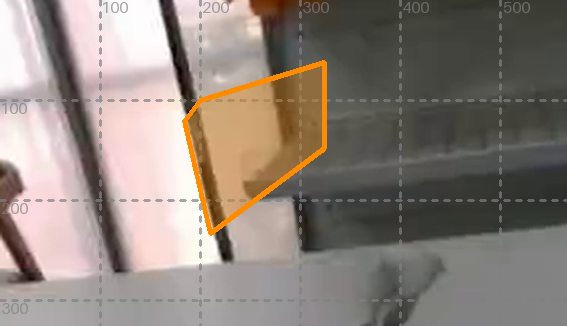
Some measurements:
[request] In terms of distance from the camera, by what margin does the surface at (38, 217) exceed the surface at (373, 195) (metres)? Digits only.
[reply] 0.66
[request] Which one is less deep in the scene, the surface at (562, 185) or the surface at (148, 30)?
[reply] surface at (562, 185)
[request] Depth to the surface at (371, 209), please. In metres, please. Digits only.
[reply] 1.48
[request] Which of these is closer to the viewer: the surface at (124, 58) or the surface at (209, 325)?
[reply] surface at (209, 325)
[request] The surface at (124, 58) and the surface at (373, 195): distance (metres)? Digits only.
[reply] 0.83
